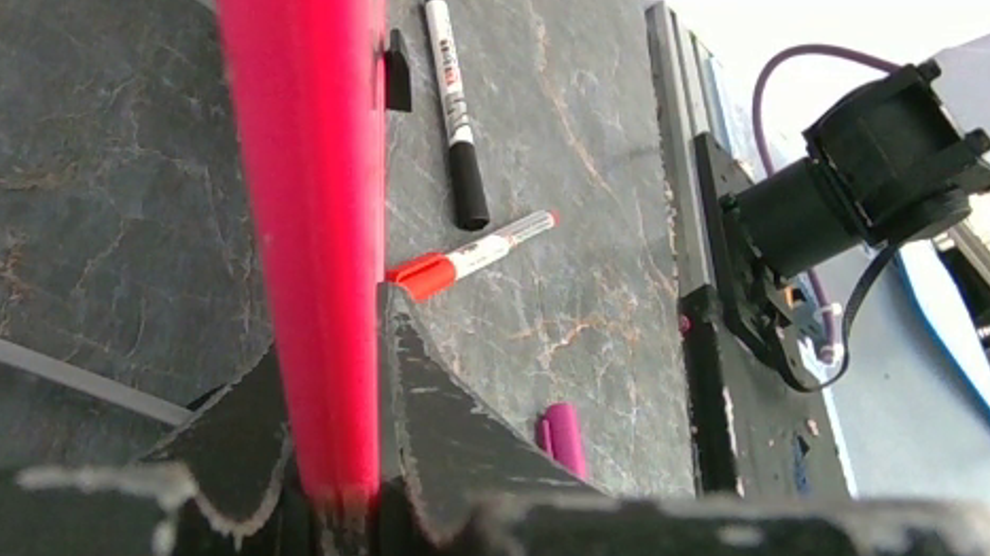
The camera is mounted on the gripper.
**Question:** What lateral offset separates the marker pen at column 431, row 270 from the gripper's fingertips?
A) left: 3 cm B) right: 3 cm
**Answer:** B)

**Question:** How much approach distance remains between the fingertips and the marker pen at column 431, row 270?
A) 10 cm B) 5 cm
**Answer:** A)

